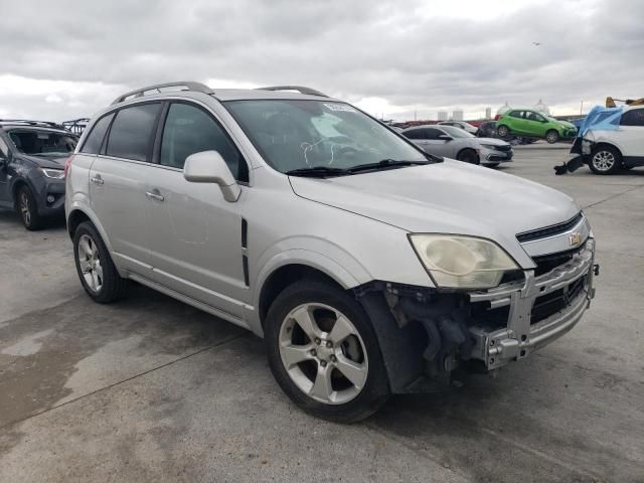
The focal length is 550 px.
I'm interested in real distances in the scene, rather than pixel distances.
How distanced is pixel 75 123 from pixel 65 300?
16.3m

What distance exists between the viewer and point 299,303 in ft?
9.02

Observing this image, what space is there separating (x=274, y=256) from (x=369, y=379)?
793mm

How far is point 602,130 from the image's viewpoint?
13.1 meters

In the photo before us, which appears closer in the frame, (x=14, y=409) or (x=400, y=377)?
(x=400, y=377)

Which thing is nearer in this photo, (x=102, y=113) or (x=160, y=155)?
(x=160, y=155)

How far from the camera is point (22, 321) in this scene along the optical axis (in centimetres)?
445

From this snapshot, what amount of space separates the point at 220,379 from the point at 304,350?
776 millimetres

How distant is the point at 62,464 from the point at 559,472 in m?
2.27

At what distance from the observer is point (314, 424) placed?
282 centimetres

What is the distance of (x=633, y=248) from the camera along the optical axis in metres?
6.09

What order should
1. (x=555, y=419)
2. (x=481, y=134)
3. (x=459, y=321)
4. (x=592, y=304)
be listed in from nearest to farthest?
1. (x=459, y=321)
2. (x=555, y=419)
3. (x=592, y=304)
4. (x=481, y=134)

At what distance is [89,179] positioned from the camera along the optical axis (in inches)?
176

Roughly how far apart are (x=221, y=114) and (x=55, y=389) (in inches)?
76.4

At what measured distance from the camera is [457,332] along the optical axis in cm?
234

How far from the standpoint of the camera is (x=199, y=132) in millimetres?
3492

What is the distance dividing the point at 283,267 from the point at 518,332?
118 centimetres

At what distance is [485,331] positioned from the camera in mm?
2363

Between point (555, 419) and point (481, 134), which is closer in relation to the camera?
point (555, 419)

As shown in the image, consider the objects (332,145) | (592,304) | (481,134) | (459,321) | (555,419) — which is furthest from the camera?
(481,134)

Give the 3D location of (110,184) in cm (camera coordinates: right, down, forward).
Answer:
(-162, -44, 418)

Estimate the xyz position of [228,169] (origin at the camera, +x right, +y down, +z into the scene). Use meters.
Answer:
(-0.51, -0.40, 3.00)

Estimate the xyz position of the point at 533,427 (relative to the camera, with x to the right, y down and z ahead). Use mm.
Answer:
(1070, 938, 2754)
